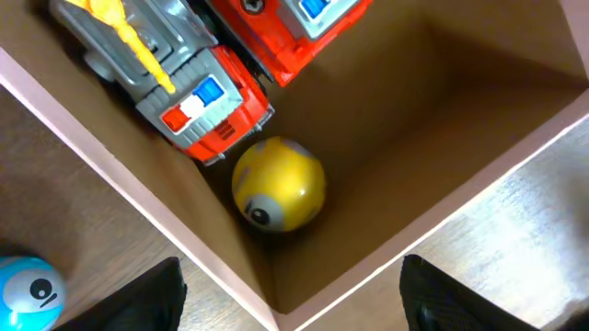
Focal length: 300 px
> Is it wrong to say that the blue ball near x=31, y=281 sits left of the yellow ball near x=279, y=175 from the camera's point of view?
No.
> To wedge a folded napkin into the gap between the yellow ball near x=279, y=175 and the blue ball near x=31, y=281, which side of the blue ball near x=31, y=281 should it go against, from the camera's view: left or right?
Right.
